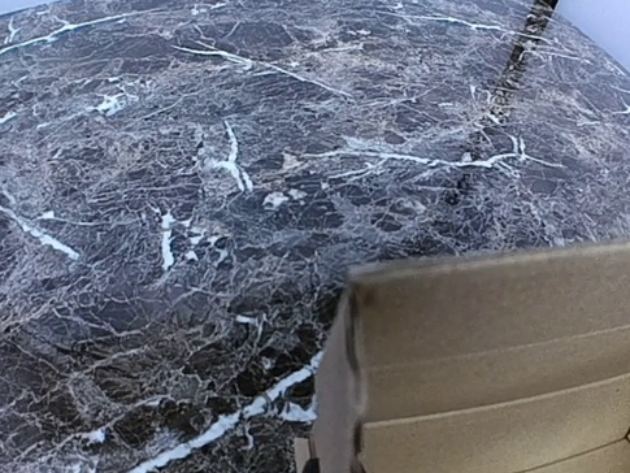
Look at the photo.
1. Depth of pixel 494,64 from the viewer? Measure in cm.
Maybe 43.9 centimeters.
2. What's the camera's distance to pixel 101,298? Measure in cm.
21.7 centimeters or so.
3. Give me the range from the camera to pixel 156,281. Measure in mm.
It's 228 millimeters away.
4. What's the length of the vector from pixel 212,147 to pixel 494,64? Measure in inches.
Around 13.0 inches, point to point.
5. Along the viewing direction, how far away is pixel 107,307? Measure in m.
Roughly 0.214 meters.
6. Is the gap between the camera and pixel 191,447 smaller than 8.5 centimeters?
no
